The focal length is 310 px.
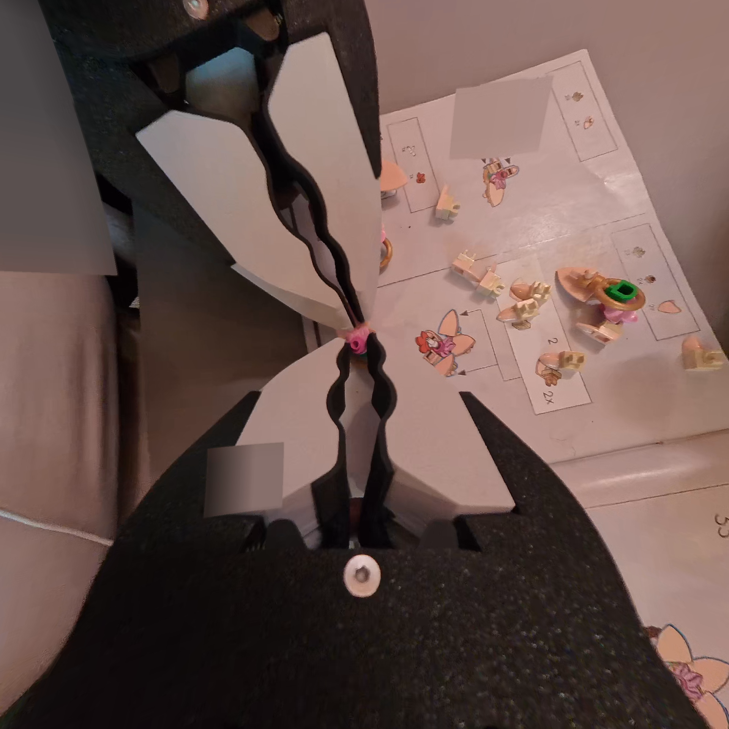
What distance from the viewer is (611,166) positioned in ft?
0.492

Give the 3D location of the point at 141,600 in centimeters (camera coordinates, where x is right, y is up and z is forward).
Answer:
(-3.6, -3.8, 4.9)

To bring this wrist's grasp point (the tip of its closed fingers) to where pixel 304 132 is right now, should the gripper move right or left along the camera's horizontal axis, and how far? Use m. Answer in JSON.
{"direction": "left", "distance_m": 0.018}

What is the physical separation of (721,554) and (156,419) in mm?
260

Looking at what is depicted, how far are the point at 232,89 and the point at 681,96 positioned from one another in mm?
209

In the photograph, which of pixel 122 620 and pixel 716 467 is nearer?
pixel 122 620

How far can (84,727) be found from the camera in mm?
36

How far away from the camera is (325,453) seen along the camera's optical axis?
0.244 feet

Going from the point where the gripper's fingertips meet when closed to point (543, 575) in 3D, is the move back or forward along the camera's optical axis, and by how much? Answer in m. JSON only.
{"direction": "back", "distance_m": 0.090}

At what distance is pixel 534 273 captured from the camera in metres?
0.148

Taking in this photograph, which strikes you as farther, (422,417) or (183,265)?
(183,265)

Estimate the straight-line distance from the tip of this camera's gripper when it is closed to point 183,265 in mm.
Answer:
121

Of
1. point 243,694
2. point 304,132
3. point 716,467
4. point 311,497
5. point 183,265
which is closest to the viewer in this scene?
point 243,694

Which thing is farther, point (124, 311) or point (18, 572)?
point (124, 311)

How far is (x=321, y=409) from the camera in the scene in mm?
87

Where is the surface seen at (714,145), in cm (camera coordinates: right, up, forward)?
(16.5, 10.3, 14.4)

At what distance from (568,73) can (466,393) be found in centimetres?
19.1

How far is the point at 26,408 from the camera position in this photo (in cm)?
12.5

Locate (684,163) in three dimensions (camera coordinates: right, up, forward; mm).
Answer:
(152, 95, 145)

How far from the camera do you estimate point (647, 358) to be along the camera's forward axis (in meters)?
0.135

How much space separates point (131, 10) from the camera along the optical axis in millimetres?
74

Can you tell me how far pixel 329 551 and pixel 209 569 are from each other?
0.064ft

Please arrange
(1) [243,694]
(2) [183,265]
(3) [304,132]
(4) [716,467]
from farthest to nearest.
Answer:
(2) [183,265] > (4) [716,467] > (3) [304,132] > (1) [243,694]

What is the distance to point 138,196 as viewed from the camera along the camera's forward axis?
0.296 ft

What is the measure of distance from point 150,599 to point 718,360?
0.636 ft

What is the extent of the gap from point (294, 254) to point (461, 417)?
0.263ft

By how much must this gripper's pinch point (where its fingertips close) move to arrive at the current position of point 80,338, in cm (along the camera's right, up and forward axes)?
(-14.0, 0.3, 0.9)
